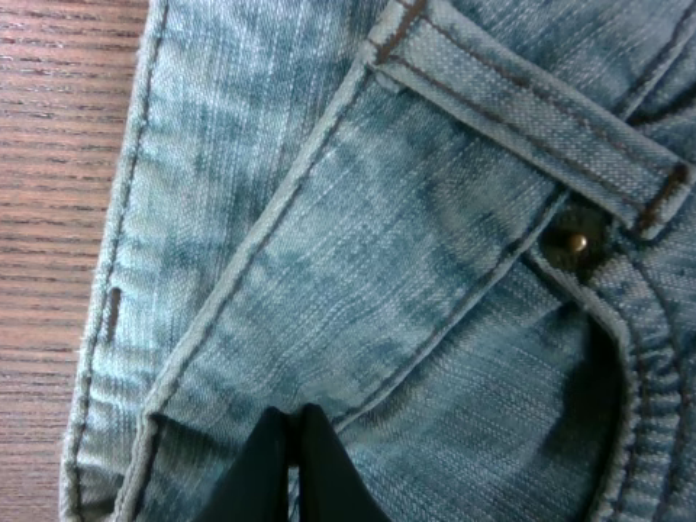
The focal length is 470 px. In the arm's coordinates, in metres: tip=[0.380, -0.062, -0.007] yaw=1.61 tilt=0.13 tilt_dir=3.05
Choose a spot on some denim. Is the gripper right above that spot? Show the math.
Denim: pixel (370, 138)
Going straight down, the gripper lands at: (292, 429)
Offset right in the picture ≈ 0.012 m
Offset up in the picture ≈ 0.058 m
Picture right, in the arm's axes = (cos(yaw), sin(yaw)) = (cos(1.61), sin(1.61)) = (-0.039, 0.999)
Picture up, in the arm's axes = (-sin(yaw), cos(yaw)) = (-0.999, -0.039)
Move = offset right × picture right + offset up × picture up = 0.012 × (-0.039, 0.999) + 0.058 × (-0.999, -0.039) = (-0.058, 0.010) m
Goal = tip + move = (0.380, -0.062) + (-0.058, 0.010) = (0.322, -0.052) m
Distance to move = √((-0.058)² + 0.010²) = 0.059 m
Lined up (within 0.02 m)? 0.059 ≥ 0.02, so no
